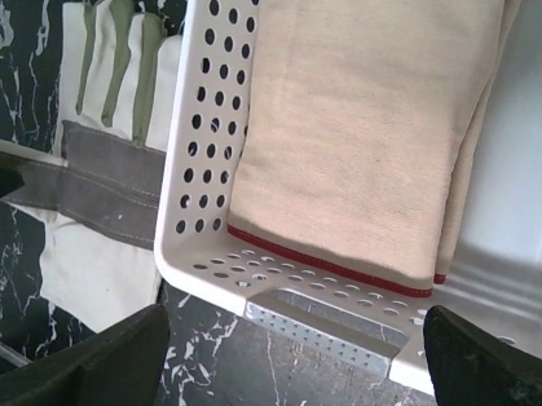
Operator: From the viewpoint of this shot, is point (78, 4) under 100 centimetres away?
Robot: Yes
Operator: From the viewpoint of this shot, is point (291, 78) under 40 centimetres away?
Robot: Yes
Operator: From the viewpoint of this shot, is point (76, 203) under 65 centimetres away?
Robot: Yes
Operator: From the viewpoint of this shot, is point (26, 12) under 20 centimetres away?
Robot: No
